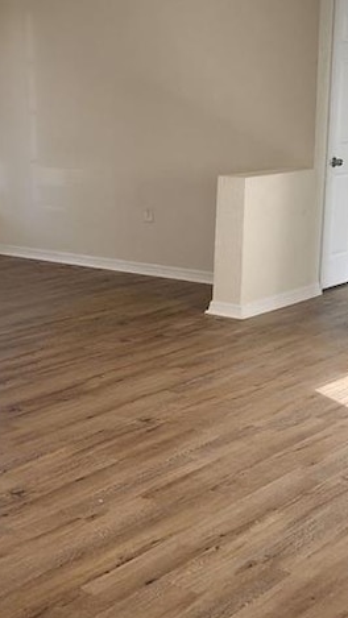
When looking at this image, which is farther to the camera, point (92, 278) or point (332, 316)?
point (92, 278)

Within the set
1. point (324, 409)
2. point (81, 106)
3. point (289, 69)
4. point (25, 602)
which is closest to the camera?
point (25, 602)

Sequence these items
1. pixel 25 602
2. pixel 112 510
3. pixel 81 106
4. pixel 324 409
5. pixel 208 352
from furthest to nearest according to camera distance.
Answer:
pixel 81 106
pixel 208 352
pixel 324 409
pixel 112 510
pixel 25 602

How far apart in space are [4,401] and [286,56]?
3355mm

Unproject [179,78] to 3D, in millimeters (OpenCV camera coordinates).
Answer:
(41, -1741, 7281)

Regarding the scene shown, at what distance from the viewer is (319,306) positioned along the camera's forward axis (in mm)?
6623

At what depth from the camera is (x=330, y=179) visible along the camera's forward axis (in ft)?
22.4

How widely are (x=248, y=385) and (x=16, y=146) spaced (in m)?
4.42

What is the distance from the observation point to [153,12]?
732cm

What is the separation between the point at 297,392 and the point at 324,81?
2685 mm

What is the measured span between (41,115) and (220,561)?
19.2 feet

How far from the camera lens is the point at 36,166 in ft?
27.4

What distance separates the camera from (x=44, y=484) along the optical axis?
3.67 metres

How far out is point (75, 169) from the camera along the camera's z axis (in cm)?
808

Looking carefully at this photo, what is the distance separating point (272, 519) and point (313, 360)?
2.06 meters

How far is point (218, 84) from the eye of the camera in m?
7.07

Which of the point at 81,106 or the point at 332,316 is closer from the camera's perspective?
the point at 332,316

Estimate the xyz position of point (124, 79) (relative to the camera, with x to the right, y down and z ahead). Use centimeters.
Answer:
(-40, -181, 761)

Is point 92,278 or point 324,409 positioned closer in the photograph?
point 324,409

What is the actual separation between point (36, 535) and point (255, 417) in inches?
57.9

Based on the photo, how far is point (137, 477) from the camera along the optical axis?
12.2ft

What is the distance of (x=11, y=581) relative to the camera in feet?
9.62

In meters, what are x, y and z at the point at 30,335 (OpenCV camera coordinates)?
(-0.90, 0.17, 5.92)
